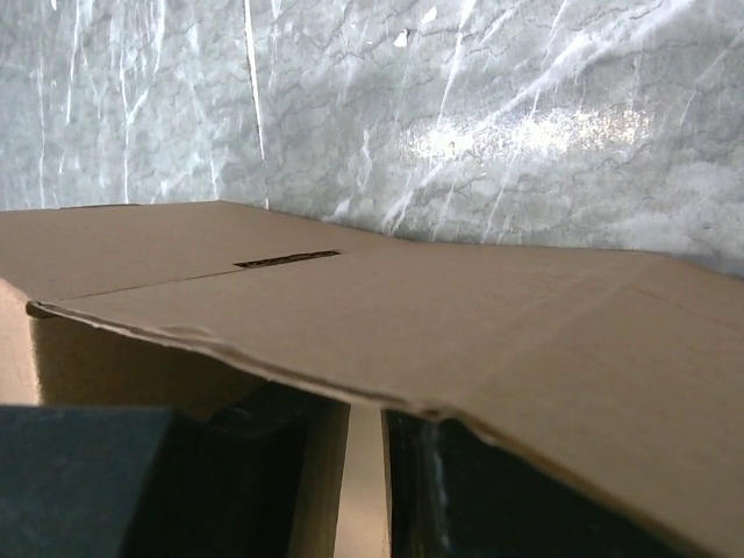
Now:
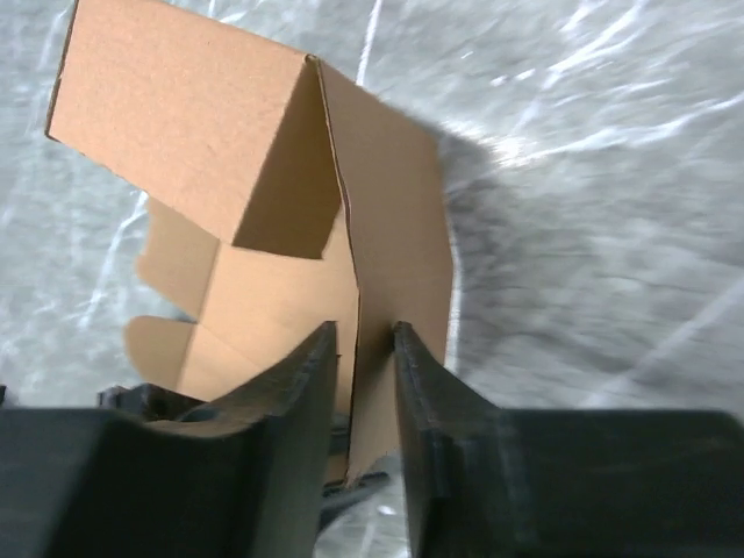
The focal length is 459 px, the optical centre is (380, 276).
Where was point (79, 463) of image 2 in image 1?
on the gripper
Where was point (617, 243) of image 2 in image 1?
[662, 221]
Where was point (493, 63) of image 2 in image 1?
[387, 19]
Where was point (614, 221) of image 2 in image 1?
[642, 185]
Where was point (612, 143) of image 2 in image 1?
[592, 58]
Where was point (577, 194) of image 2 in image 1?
[565, 161]
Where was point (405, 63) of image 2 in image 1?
[294, 71]
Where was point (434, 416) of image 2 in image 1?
on the gripper
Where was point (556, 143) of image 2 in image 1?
[506, 94]
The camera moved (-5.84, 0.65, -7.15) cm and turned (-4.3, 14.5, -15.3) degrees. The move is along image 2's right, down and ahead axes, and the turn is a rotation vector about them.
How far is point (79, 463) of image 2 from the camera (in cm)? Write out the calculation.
Same point in image 1: it moves with the camera, so can't triangulate
Estimated depth ~ 3.2 cm
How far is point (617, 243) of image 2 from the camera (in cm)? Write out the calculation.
Same point in image 1: (662, 221)
Lens distortion: small
Without the rotation = (662, 221) rotated by (4.3, -14.5, 15.3) degrees = (531, 248)
Disparity in x = 531 - 617 = -86 px
Pixels from centre = 531 - 380 = 151 px
Depth = (focal length * move right - pixels from centre * move ahead) / disparity = (459 * (-5.84) - 151 * (-7.15)) / (-86) = (-2680.56 - (-1079.65)) / (-86) = -1600.91 / (-86) = 18.6 cm
